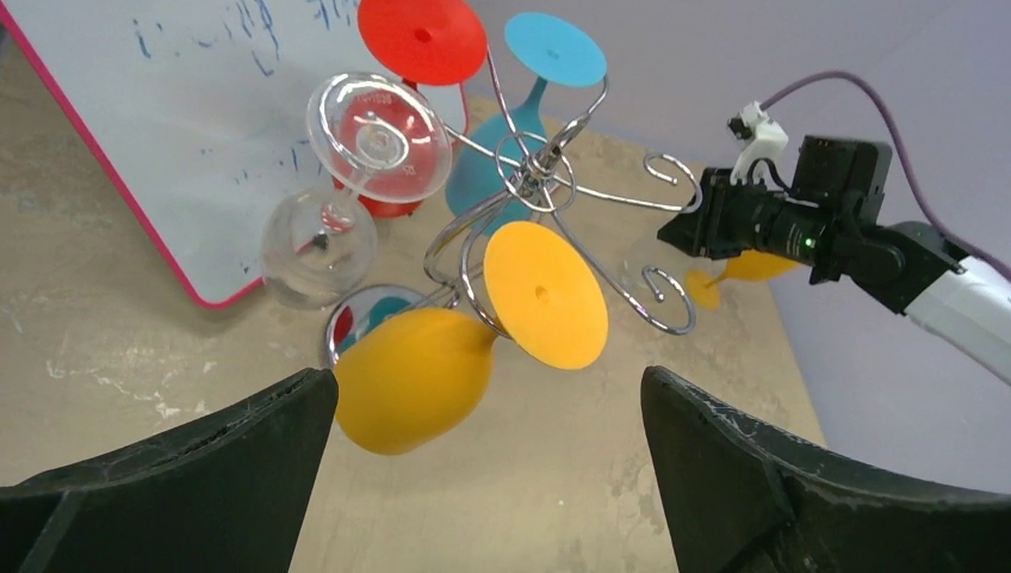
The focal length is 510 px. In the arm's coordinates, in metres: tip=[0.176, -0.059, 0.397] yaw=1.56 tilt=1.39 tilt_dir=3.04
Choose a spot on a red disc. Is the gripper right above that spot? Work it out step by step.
Red disc: at (426, 41)
Spot straight below the gripper: (302, 523)
Error right in the image ≈ -0.020 m (measured in the arm's xy plane; from this camera angle, the point appears right of the landing spot)
Error up in the image ≈ 0.221 m
Image right, in the arm's axes = (cos(yaw), sin(yaw)) = (cos(1.56), sin(1.56)) = (0.011, 1.000)
Image up, in the arm's axes = (-sin(yaw), cos(yaw)) = (-1.000, 0.011)
Move = error right · image right + error up · image up = -0.020 · (0.011, 1.000) + 0.221 · (-1.000, 0.011) = (-0.221, -0.018) m
Goal = tip + move = (0.176, -0.059) + (-0.221, -0.018) = (-0.045, -0.077) m
Length of the move = √((-0.221)² + (-0.018)²) = 0.222 m
Lined up (within 0.02 m)? 0.222 ≥ 0.02, so no
